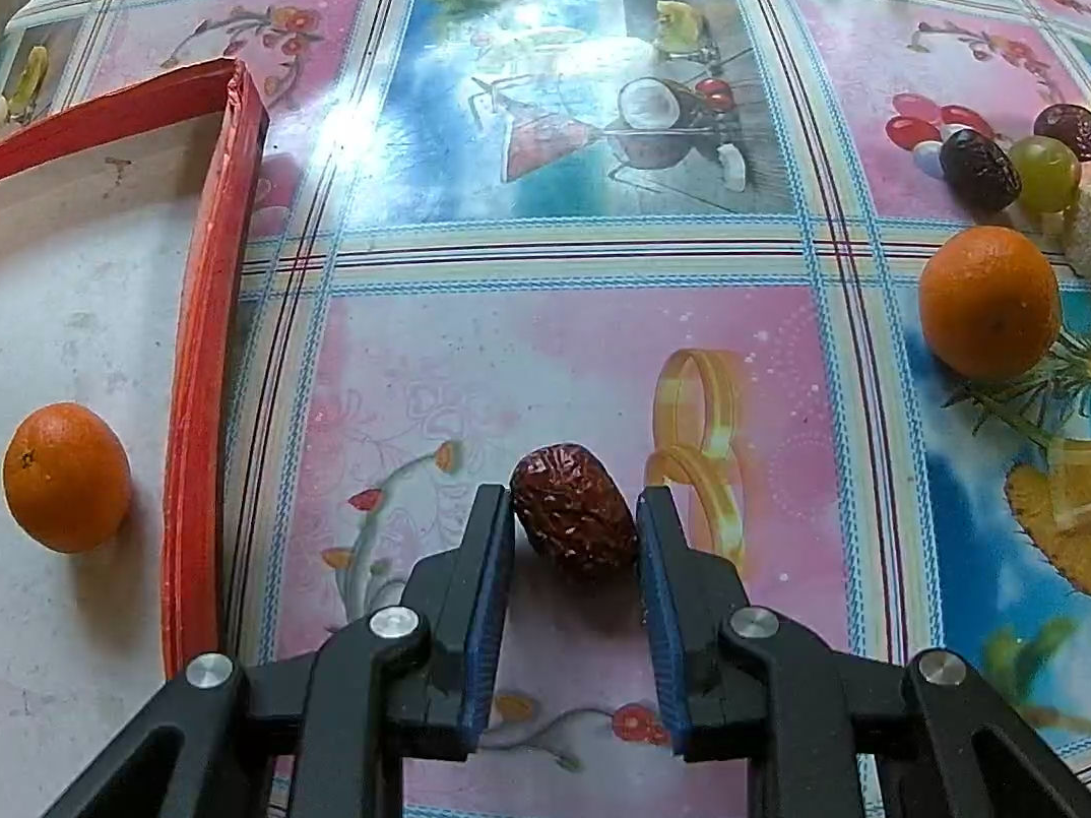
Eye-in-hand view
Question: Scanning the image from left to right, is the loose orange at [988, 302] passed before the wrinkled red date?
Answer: no

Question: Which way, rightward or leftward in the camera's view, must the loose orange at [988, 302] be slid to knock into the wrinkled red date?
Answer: leftward

